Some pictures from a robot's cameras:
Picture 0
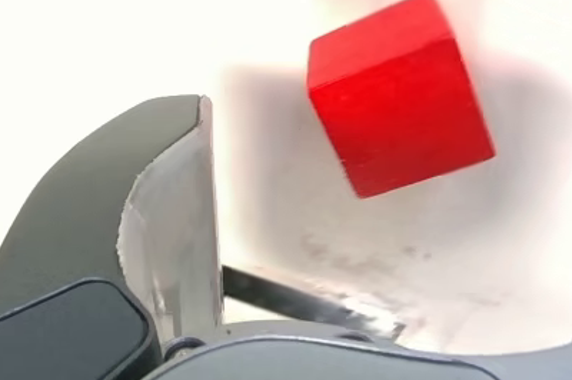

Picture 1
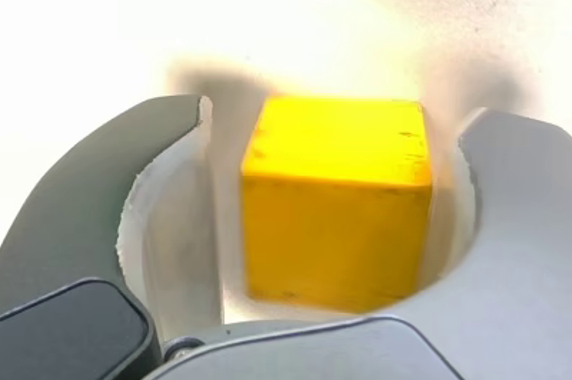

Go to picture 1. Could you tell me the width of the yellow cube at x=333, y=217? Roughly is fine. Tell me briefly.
Maybe 0.04 meters.
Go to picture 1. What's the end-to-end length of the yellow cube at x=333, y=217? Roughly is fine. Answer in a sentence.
I make the yellow cube at x=333, y=217 about 0.05 meters.
